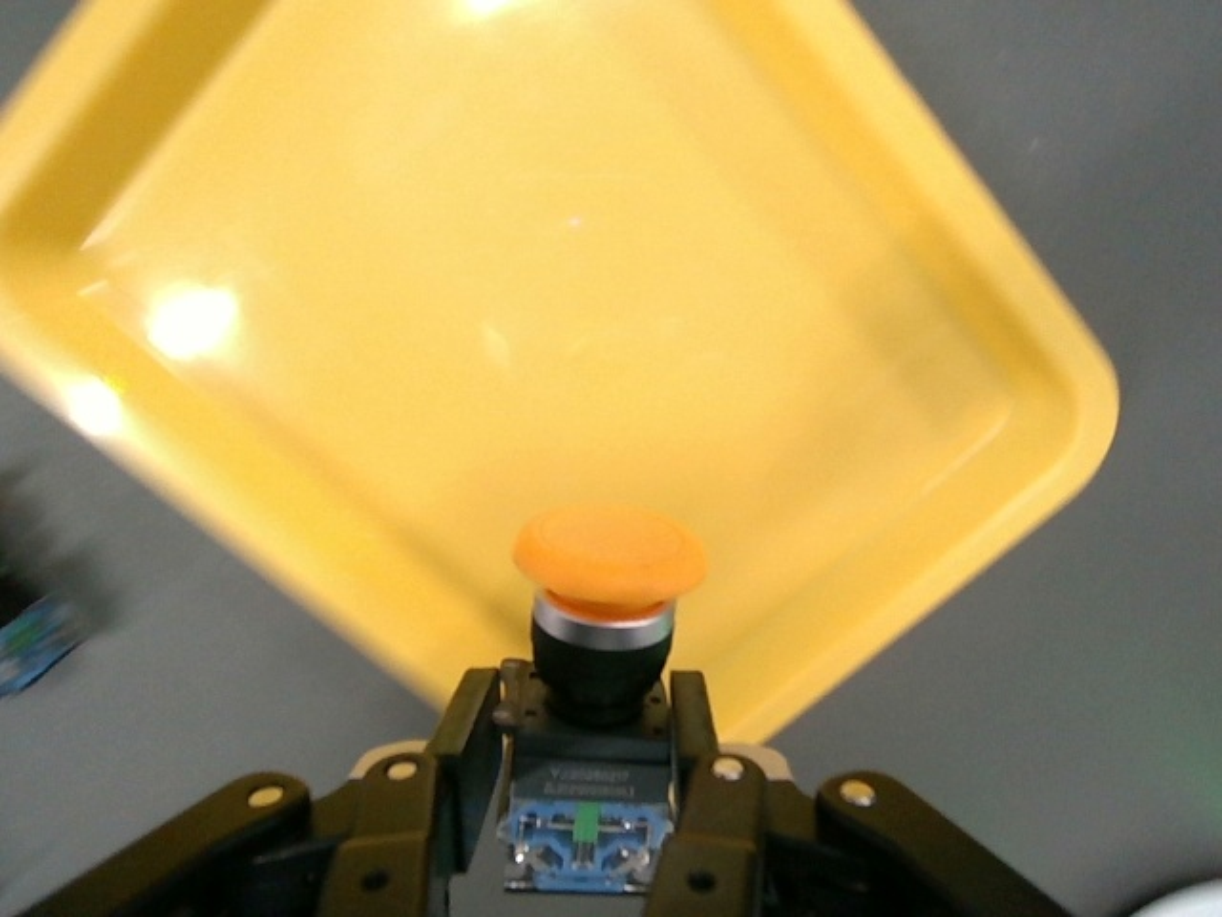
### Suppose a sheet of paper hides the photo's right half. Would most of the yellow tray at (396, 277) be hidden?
no

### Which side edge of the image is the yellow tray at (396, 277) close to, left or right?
left

